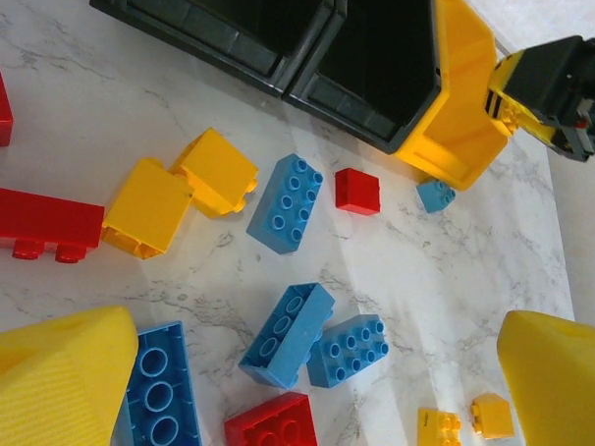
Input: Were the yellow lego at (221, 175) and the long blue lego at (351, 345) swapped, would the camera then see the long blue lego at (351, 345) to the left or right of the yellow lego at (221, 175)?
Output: left
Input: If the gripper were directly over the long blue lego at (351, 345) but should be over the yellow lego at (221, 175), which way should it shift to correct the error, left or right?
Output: left
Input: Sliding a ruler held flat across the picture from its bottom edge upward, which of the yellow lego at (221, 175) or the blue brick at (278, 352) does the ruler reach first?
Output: the blue brick
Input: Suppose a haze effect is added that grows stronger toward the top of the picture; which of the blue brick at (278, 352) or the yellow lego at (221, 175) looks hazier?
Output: the yellow lego
